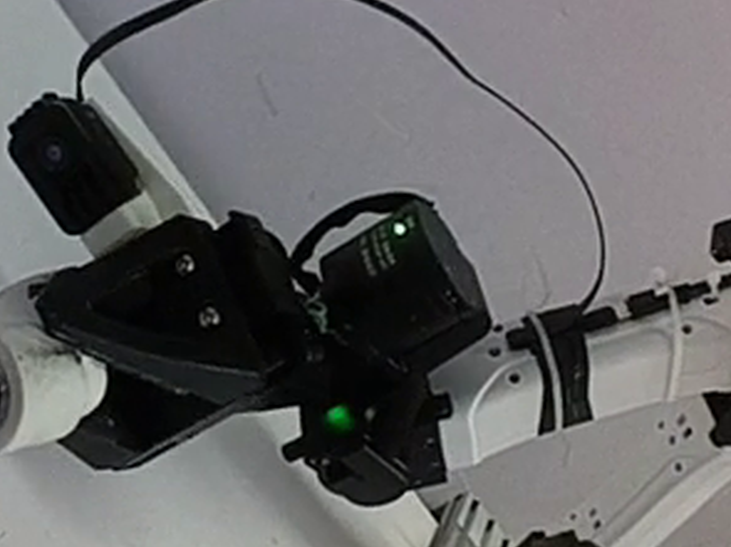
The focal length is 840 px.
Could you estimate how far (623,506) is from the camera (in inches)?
22.49

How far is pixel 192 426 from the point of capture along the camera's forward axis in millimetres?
307

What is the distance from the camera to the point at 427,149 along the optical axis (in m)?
0.779

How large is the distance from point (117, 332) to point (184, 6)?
611 mm

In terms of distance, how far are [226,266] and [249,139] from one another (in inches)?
20.67

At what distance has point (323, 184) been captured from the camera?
31.92 inches

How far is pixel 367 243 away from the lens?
363mm

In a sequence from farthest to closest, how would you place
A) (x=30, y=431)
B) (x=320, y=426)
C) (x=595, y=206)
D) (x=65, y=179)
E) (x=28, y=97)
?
(x=595, y=206) → (x=28, y=97) → (x=320, y=426) → (x=65, y=179) → (x=30, y=431)

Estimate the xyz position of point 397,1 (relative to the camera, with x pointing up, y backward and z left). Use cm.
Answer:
(25.0, -75.4, -3.4)

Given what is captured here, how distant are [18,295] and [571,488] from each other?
0.680m

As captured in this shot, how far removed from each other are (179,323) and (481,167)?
1.714ft

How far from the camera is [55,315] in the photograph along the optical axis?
251 millimetres

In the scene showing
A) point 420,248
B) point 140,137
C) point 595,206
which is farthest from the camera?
point 140,137

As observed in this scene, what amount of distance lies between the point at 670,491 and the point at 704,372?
0.483 feet

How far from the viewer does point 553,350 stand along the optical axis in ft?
1.377

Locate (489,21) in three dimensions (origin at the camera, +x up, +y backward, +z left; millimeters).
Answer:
(224, -735, -116)

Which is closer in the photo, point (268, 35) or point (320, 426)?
point (320, 426)

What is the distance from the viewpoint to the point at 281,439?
69.7 cm

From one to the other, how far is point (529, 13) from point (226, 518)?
1.622 ft

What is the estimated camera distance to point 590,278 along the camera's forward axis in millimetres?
766

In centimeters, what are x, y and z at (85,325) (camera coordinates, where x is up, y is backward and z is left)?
(-1.8, -25.7, 8.8)

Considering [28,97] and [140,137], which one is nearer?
[28,97]

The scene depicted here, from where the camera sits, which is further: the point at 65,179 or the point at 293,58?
the point at 293,58
